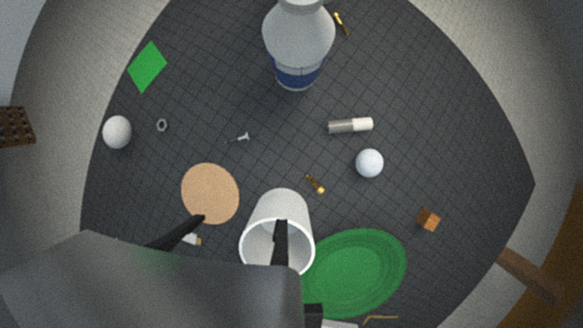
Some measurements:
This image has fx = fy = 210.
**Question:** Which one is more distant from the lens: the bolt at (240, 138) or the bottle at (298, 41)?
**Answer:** bolt

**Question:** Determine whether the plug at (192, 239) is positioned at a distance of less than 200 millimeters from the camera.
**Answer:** No.

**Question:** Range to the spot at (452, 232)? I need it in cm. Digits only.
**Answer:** 32.5

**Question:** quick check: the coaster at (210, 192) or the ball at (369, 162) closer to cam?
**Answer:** ball

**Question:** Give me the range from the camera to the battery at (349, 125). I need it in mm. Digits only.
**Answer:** 278

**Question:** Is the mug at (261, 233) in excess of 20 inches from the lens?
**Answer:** No.

